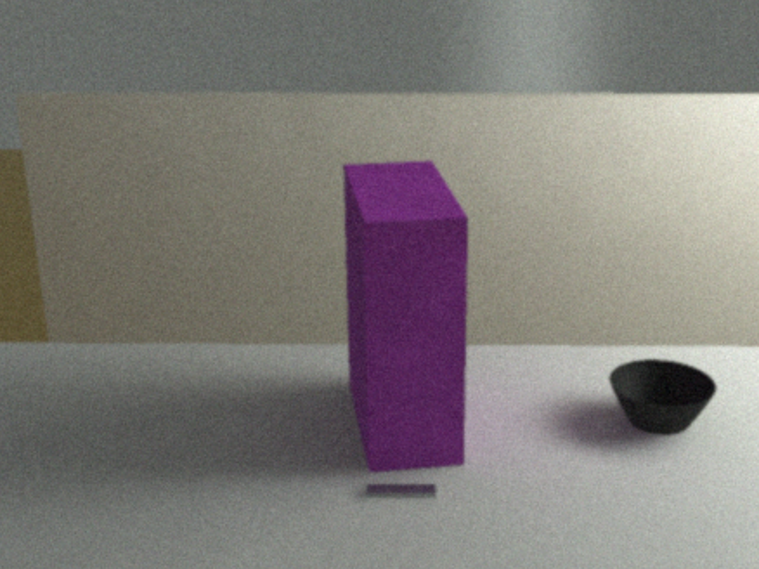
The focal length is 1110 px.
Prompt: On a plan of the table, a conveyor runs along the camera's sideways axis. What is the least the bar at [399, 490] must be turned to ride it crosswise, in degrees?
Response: 87°.

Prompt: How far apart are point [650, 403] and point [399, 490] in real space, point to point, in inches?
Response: 12 inches.

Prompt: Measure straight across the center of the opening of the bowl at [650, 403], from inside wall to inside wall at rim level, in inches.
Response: 4 inches.

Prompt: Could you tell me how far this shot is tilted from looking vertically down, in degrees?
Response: 68°.

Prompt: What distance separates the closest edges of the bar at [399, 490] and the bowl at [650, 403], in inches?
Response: 8 inches.

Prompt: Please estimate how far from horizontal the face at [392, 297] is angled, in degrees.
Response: 90°.

